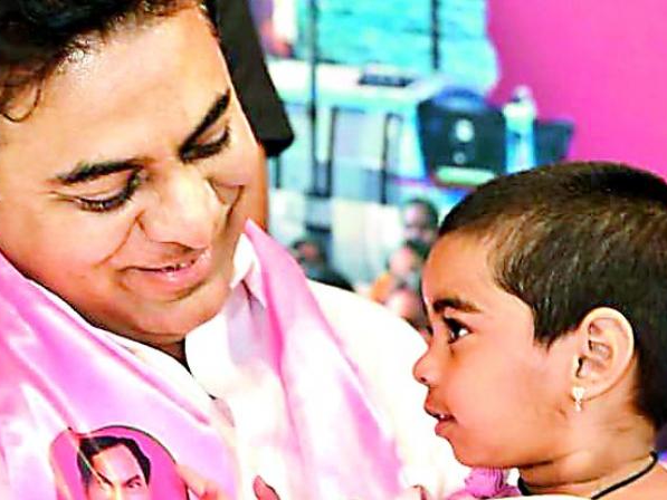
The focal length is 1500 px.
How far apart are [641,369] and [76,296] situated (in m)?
0.42

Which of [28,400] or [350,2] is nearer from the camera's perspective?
[28,400]

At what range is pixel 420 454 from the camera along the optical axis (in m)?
1.18

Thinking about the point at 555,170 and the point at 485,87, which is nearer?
the point at 555,170

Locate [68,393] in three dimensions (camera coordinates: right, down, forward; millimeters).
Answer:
(-182, 99, 1038)

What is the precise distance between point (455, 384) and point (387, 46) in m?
1.45

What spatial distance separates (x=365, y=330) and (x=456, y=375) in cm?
12

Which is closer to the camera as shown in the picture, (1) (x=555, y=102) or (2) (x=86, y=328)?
(2) (x=86, y=328)

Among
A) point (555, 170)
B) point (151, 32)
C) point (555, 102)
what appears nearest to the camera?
point (151, 32)

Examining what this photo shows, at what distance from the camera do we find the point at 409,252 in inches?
99.7

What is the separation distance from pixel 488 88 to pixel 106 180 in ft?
5.12

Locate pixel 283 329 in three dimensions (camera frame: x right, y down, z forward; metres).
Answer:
(-0.04, 0.06, 1.15)

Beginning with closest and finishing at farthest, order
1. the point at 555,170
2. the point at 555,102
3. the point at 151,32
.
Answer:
the point at 151,32
the point at 555,170
the point at 555,102

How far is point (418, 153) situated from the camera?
8.22 feet

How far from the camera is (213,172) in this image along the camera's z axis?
1.02 meters

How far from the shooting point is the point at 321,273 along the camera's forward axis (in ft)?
8.52

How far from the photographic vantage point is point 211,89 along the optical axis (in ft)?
3.30

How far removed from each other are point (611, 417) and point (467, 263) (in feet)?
0.53

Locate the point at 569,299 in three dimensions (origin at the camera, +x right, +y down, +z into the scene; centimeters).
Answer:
(17, 4, 110)

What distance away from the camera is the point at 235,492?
105cm

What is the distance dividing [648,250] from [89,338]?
1.35 ft

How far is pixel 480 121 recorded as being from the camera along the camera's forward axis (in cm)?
246

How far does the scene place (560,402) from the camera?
3.69ft
